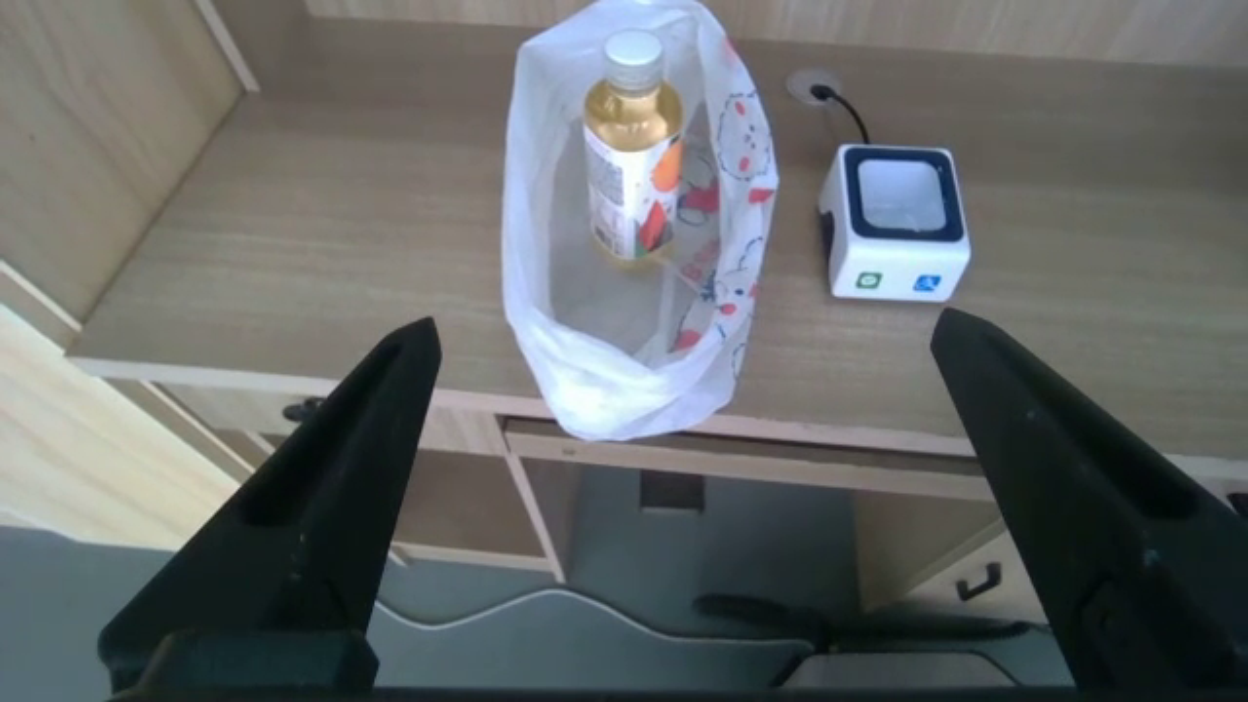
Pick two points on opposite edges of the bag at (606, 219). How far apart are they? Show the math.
True span ≈ 17.8 cm
Edges: (503, 216), (768, 224)
Apparent span = √((768 − 503)² + (224 − 216)²) = 265 px
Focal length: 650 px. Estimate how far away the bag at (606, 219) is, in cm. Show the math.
Depth = focal length × true span / apparent span = 650 × 17.8 / 265 = 43.7 cm
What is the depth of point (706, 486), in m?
1.136
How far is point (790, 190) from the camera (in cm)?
56.5
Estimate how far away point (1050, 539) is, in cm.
9.4
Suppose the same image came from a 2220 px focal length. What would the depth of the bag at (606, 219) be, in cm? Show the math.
Depth = focal length × true span / apparent span = 2220 × 17.8 / 265 = 149.1 cm
